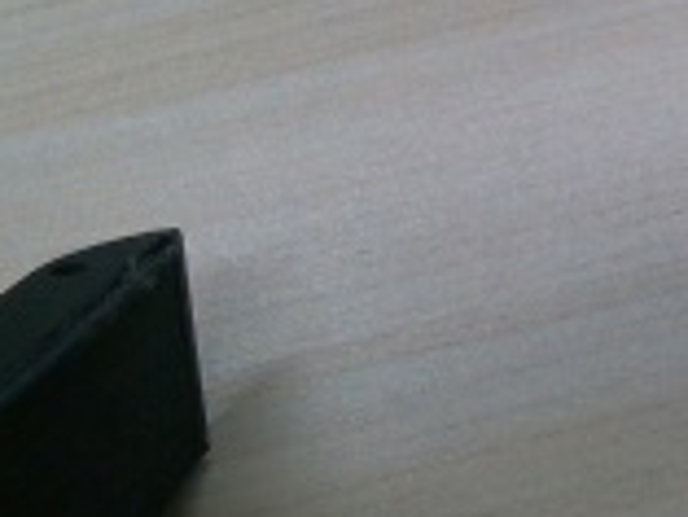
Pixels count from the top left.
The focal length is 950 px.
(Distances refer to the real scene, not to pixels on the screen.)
### Now find how far the point at (x=396, y=449) is from the point at (x=63, y=230).
47 mm

### Report the depth value at the point at (x=624, y=339).
99 mm

### Depth reading at the point at (x=195, y=190)?
117 mm

### I'd like the distance from the camera to the point at (x=300, y=501).
99 mm

### From where the camera stands, is the point at (x=63, y=107) or the point at (x=585, y=453) closer?
the point at (x=585, y=453)

### Estimate how far from the lens the point at (x=396, y=449) is.
99 mm

### Need depth of the point at (x=63, y=230) from the camera.
119 mm

